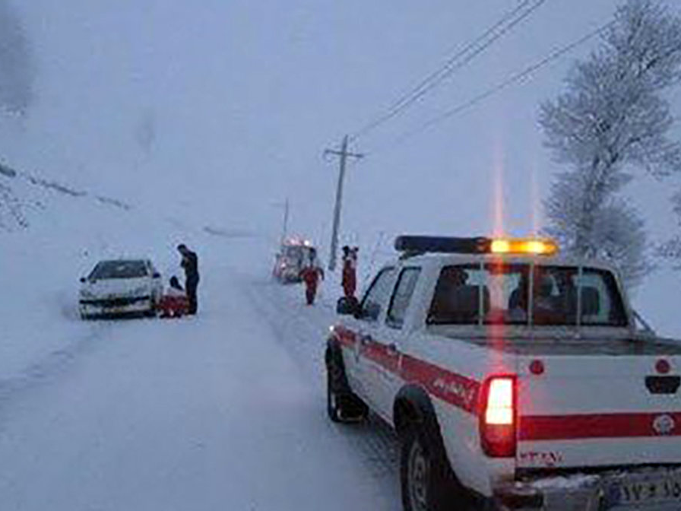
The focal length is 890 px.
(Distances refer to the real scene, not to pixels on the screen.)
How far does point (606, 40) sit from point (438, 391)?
30500 millimetres

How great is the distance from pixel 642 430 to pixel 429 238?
3.99 meters

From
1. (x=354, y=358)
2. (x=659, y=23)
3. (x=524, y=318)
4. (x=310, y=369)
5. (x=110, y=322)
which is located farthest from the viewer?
(x=659, y=23)

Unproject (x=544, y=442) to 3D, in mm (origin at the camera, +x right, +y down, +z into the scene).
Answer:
(1129, 1036, 4915)

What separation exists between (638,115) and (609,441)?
30.0m

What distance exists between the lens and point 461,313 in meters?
7.01

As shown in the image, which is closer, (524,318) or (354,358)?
(524,318)

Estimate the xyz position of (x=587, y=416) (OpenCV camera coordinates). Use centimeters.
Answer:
(137, 89, 493)

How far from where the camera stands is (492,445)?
16.2ft

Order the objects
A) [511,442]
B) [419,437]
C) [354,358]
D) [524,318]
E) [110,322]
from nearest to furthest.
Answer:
[511,442] → [419,437] → [524,318] → [354,358] → [110,322]

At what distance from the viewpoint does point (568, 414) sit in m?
4.91

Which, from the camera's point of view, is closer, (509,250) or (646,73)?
(509,250)

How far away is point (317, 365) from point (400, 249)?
6.12 m

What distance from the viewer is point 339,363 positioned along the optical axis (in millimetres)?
9689

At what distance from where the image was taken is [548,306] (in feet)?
23.5

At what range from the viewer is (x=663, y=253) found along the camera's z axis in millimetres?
22597

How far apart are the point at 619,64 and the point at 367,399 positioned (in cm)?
2797

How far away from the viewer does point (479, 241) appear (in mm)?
7407

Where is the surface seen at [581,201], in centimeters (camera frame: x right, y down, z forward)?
(935, -207, 3441)

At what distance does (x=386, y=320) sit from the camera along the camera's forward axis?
25.7ft

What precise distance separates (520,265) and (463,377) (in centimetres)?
204

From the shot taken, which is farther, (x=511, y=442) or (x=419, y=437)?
(x=419, y=437)

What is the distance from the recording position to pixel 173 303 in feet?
71.9
